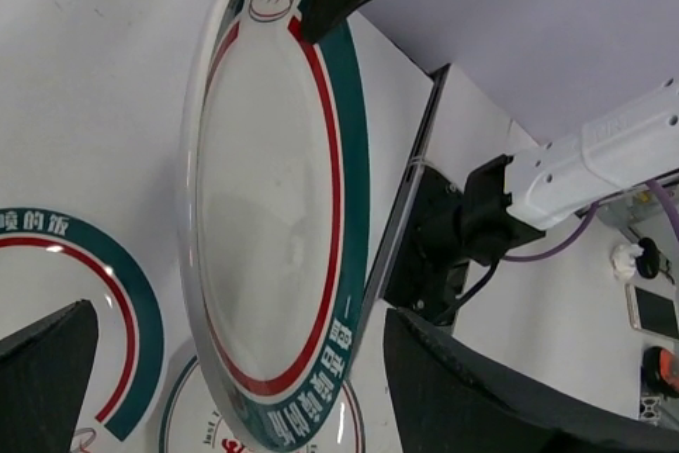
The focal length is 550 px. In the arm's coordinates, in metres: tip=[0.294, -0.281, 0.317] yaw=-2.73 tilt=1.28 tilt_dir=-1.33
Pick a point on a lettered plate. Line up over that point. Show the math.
Lettered plate: at (276, 184)
Going straight down, the gripper lands at: (219, 324)
Error right in the picture: about 0.053 m
Error up in the picture: about 0.085 m
Picture right, in the arm's axes = (cos(yaw), sin(yaw)) = (cos(-2.73), sin(-2.73)) = (-0.916, -0.400)
Picture up, in the arm's axes = (-sin(yaw), cos(yaw)) = (0.400, -0.916)
Move = error right * picture right + error up * picture up = 0.053 * (-0.916, -0.400) + 0.085 * (0.400, -0.916) = (-0.015, -0.099) m
Goal = tip + move = (0.294, -0.281) + (-0.015, -0.099) = (0.279, -0.380) m
Length of the move = sqrt((-0.015)^2 + (-0.099)^2) = 0.100 m
Lined up before moving (within 0.02 m)? 0.100 >= 0.02, so no
